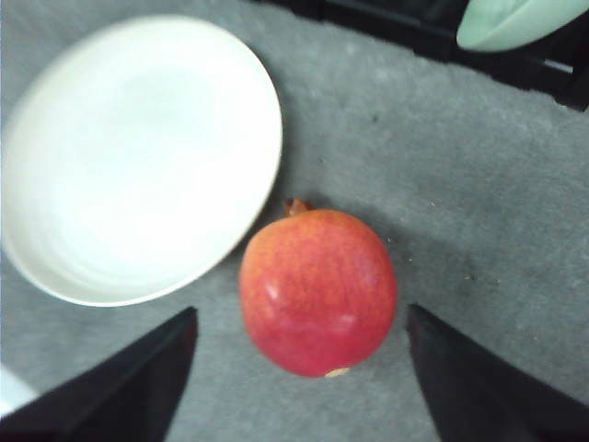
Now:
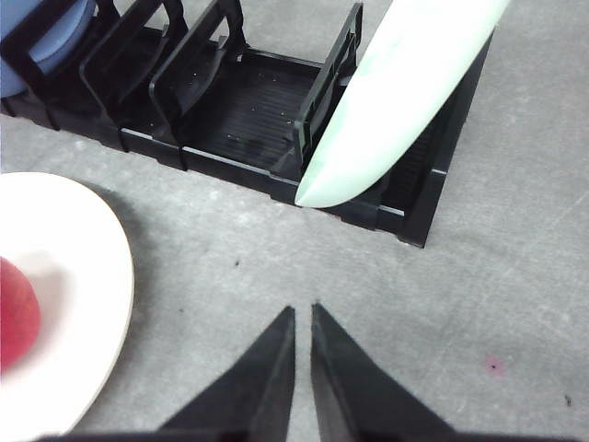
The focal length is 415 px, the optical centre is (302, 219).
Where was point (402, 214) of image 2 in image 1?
[570, 70]
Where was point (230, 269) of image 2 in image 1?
[368, 124]
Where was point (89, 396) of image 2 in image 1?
[246, 223]
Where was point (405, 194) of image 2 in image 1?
[574, 49]
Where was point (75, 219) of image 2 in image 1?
[218, 68]
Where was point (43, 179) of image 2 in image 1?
[187, 25]
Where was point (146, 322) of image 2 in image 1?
[287, 169]
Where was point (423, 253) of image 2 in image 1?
[583, 117]
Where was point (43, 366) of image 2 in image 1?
[199, 199]
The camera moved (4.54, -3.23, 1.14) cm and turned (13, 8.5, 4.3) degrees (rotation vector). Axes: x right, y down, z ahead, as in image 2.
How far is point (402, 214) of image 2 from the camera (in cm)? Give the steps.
Same point in image 1: (570, 70)
Lens distortion: small
Corrected for the turn = (570, 70) rotated by (-13, -8.5, -4.3) degrees = (471, 162)
Parallax in x = 471 - 402 = 69 px
Pixels from centre = 471 - 302 = 169 px
Depth = (focal length × move right - pixels from centre × move ahead) / parallax = (415 × 4.54 - 169 × 1.14) / 69 = (1884.1 - 192.66) / 69 = 1691.44 / 69 = 24.5 cm
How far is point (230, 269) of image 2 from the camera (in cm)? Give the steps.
Same point in image 1: (368, 124)
Lens distortion: small
Corrected for the turn = (368, 124) rotated by (-13, -8.5, -4.3) degrees = (301, 218)
Parallax in x = 301 - 230 = 71 px
Pixels from centre = 301 - 302 = -1 px
Depth = (focal length × move right - pixels from centre × move ahead) / parallax = (415 × 4.54 - (-1) × 1.14) / 71 = (1884.1 - (-1.14)) / 71 = 1885.24 / 71 = 26.6 cm
